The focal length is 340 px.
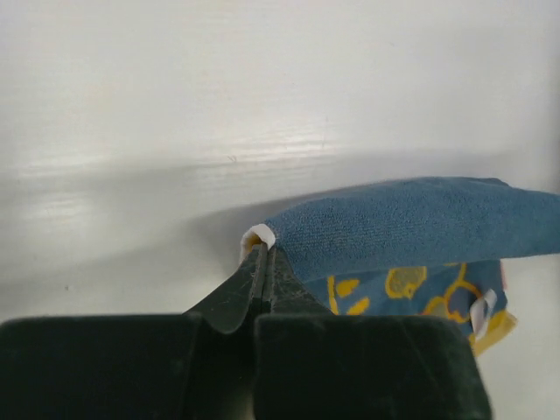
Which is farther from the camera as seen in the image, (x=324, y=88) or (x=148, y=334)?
(x=324, y=88)

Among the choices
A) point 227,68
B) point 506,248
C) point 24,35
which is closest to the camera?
point 24,35

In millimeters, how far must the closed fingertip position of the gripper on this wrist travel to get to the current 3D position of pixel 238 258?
82

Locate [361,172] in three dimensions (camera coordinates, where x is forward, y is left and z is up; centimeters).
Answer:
(26.5, -6.1, 3.3)

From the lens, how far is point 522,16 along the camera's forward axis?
0.338 meters

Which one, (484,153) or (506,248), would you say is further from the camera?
(484,153)

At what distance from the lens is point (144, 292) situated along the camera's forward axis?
8.01 inches

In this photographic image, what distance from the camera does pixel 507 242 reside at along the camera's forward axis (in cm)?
23.6

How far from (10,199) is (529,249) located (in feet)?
1.088

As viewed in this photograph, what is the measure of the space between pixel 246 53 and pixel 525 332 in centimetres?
40.5

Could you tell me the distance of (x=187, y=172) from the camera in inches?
8.24

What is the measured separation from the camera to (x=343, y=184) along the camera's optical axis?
259 millimetres

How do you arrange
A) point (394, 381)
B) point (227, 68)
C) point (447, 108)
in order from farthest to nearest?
point (447, 108), point (227, 68), point (394, 381)

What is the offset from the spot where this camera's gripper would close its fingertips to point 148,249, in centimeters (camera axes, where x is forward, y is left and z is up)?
(5.3, 7.4, -0.4)

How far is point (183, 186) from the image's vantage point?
20.9 centimetres

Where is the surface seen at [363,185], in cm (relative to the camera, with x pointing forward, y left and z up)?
(26.6, -6.3, 2.3)

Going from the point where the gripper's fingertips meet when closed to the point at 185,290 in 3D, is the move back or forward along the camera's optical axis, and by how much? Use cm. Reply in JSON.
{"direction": "forward", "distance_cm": 6.4}

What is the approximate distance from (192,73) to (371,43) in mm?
143

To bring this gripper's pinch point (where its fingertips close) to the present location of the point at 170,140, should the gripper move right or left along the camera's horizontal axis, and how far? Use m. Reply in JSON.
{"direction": "left", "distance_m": 0.061}

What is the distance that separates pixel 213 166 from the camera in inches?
8.50

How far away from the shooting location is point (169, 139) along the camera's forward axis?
0.204 metres

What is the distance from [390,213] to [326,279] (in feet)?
0.226

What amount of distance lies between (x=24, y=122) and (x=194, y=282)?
126 mm

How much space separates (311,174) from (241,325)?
0.627 ft

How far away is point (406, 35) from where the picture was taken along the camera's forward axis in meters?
0.275

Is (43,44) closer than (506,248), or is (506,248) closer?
(43,44)

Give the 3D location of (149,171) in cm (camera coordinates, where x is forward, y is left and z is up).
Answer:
(20.0, 7.8, 2.5)
